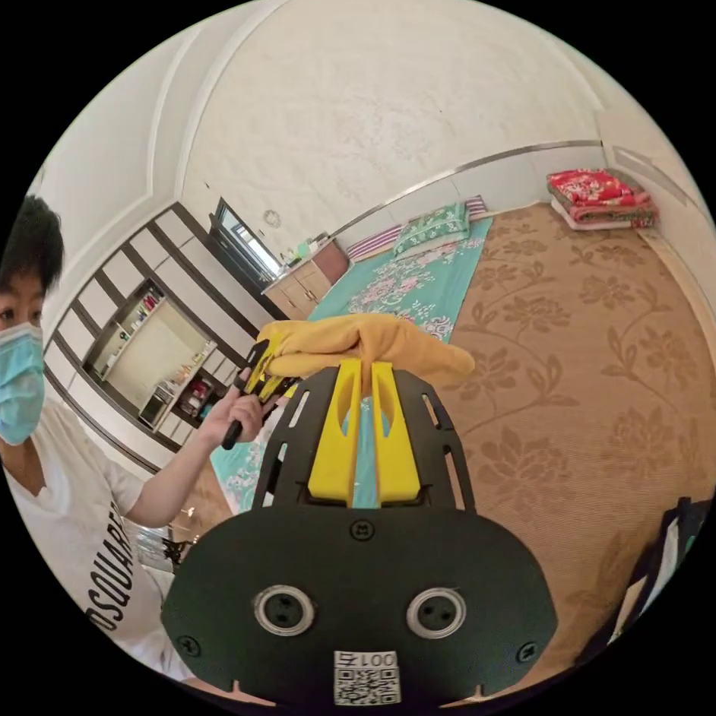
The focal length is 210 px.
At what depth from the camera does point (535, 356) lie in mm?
390

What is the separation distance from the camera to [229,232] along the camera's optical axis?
2366mm

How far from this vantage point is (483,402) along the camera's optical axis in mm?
409

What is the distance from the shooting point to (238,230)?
236.6 centimetres

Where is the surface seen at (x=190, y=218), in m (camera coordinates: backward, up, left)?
(-2.300, 2.196, 2.614)

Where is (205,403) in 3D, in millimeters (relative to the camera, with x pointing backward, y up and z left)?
(-2647, -651, 2255)

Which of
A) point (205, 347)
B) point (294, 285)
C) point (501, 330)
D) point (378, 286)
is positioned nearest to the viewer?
point (501, 330)

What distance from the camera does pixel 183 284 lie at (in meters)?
2.376

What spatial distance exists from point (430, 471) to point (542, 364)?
490 millimetres

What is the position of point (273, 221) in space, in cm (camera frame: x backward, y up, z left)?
(-190.3, 144.6, 89.6)

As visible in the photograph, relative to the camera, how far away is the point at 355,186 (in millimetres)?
1307

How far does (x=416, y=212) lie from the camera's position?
1.274 metres

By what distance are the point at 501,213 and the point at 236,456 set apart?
194.8cm

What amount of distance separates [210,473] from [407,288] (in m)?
2.999

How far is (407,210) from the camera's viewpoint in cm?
129.6

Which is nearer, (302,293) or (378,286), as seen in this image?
(378,286)

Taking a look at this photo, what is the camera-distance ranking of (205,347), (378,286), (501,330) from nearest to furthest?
(501,330) < (378,286) < (205,347)

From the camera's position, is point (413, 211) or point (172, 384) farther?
point (172, 384)

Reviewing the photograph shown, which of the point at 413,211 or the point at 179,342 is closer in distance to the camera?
the point at 413,211

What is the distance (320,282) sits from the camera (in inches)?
70.26

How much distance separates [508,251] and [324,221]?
156.3 cm

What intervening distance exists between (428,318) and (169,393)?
10.893 feet

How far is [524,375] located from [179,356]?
384.7 centimetres
